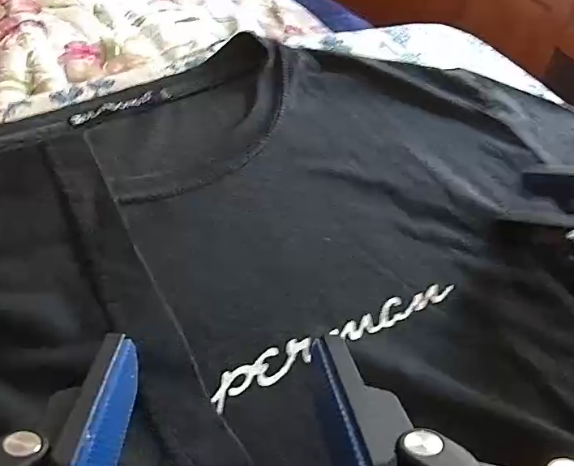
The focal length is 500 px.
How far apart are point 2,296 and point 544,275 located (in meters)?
0.25

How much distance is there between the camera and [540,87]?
1.325ft

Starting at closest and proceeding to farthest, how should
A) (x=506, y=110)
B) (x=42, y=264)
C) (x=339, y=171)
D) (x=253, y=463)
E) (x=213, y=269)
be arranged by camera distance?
(x=253, y=463)
(x=42, y=264)
(x=213, y=269)
(x=339, y=171)
(x=506, y=110)

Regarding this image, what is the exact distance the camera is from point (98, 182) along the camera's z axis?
0.703 ft

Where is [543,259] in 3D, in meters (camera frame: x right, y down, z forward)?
(0.139, 0.015, 0.245)

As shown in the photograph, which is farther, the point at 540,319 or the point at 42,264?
the point at 540,319

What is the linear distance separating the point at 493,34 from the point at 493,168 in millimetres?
1214

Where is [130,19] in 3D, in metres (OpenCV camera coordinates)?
(-0.302, -0.427, 0.894)

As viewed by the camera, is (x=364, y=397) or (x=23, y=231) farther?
(x=23, y=231)

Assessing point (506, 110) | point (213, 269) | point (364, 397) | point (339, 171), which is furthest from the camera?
point (506, 110)

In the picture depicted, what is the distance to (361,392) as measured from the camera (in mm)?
94

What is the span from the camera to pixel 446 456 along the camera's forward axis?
7.5cm

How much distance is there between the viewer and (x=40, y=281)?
177mm

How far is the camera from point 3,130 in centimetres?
23.1

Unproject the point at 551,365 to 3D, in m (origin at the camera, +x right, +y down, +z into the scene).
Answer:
(0.124, 0.061, 0.203)

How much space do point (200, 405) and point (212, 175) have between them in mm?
117

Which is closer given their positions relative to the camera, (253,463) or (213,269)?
(253,463)

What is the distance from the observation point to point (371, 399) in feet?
0.30

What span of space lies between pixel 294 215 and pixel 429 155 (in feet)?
0.34

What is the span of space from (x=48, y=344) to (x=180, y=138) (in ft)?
0.44

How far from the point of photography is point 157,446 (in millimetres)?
148

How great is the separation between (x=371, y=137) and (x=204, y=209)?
0.388 feet

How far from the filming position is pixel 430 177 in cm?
27.1
